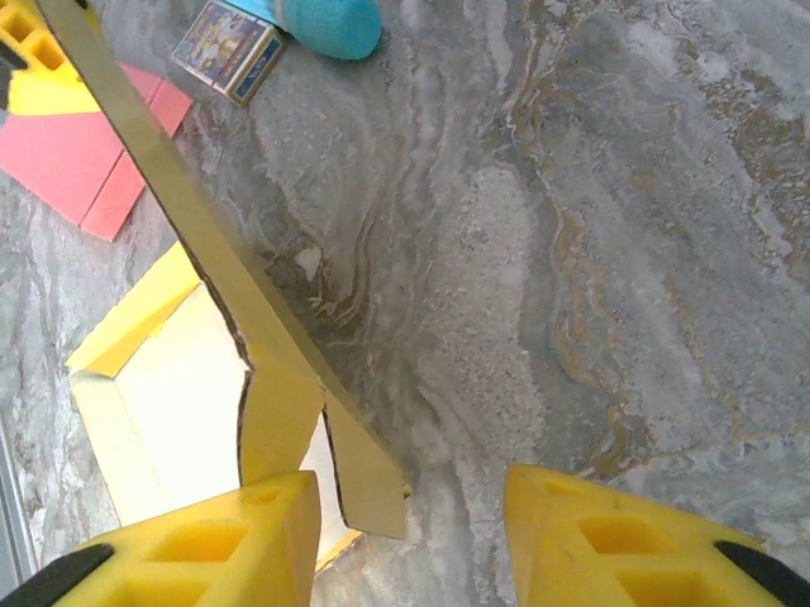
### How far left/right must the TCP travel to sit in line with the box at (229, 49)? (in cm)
left by 13.1cm

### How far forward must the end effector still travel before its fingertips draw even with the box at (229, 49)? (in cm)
34.0cm

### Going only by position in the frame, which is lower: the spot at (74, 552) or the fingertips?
the spot at (74, 552)

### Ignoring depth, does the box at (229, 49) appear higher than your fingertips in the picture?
yes

